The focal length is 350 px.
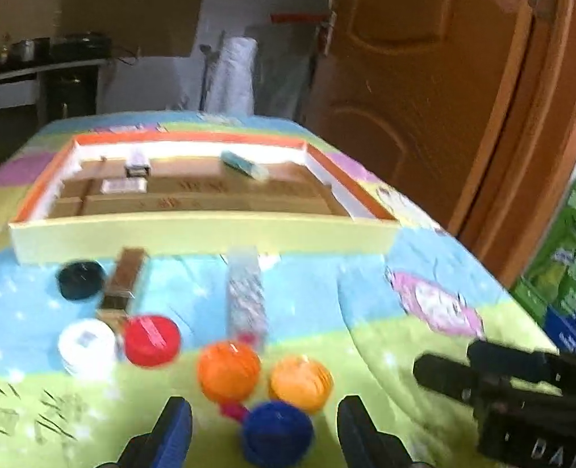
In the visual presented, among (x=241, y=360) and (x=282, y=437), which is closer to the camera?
(x=282, y=437)

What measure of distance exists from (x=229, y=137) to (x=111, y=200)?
0.19 m

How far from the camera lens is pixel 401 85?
0.83m

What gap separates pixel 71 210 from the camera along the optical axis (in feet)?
0.84

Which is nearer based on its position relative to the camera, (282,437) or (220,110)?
(282,437)

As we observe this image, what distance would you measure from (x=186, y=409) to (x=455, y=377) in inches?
4.59

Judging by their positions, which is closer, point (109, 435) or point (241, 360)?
point (109, 435)

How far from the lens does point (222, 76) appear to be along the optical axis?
4.982ft

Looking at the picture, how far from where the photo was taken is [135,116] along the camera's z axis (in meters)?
0.63

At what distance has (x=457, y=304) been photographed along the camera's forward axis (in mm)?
265

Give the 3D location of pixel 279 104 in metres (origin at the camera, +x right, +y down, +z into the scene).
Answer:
(-0.038, -0.694, 1.763)

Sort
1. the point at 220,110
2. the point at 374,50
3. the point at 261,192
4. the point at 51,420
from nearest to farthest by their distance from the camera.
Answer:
the point at 51,420 → the point at 261,192 → the point at 374,50 → the point at 220,110

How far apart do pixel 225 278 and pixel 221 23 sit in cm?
230.4

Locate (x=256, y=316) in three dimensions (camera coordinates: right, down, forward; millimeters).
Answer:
(-16, 42, 175)

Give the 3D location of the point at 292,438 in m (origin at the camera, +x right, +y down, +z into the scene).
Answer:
(0.003, 0.079, 0.119)

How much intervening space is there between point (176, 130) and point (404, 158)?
0.55m

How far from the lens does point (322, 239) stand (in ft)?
0.88

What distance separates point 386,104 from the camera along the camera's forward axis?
2.936ft

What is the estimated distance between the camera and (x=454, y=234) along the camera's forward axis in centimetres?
72.0

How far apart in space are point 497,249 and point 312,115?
904 millimetres

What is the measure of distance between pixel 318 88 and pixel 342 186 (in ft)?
3.35

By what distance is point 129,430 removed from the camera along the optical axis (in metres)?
0.12

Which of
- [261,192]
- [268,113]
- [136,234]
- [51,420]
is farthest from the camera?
[268,113]
